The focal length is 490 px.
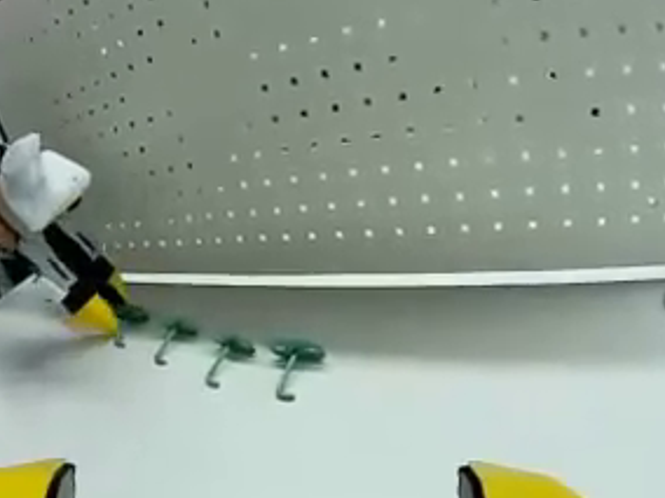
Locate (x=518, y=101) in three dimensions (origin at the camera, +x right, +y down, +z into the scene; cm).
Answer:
(12.3, -9.4, 29.7)

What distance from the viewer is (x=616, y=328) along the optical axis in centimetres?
28.9

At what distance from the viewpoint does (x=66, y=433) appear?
0.326m

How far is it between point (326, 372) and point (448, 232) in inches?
5.39

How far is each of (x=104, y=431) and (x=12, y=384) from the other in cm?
16.9

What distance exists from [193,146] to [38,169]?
0.138 m

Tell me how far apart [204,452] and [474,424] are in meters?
0.165

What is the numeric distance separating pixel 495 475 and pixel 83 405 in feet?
1.174

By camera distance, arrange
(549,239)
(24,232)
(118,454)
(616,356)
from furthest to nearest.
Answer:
(24,232) → (549,239) → (118,454) → (616,356)

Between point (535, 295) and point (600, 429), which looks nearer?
point (600, 429)

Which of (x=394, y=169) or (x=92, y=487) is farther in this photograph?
(x=394, y=169)

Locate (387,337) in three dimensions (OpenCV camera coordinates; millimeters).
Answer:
(41, 64, 353)

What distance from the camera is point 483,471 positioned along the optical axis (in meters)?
0.105

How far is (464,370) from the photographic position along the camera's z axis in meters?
0.301

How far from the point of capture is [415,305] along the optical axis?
1.245 feet

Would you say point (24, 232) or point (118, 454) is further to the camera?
point (24, 232)

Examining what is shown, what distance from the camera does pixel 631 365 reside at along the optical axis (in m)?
0.257

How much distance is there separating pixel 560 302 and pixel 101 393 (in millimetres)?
364

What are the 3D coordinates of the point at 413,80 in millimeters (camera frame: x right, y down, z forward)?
(57, -112, 317)

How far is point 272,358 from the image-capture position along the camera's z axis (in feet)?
1.191

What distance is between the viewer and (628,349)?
0.269 m

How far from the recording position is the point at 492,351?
1.014 ft

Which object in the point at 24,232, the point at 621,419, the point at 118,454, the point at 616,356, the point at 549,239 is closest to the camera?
the point at 621,419
